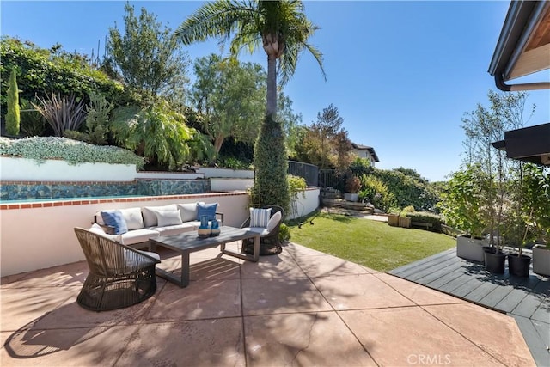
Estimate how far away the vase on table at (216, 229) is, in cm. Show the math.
Opposite edges: (215, 219), (214, 236)
Actual size ≈ 35.5 cm
Size in pixels = √((215 - 214)² + (236 - 219)²) = 17 px
Focal length ≈ 240 px
Depth = focal length × actual size / size in pixels = 240 × 35.5 / 17 = 501.2 cm
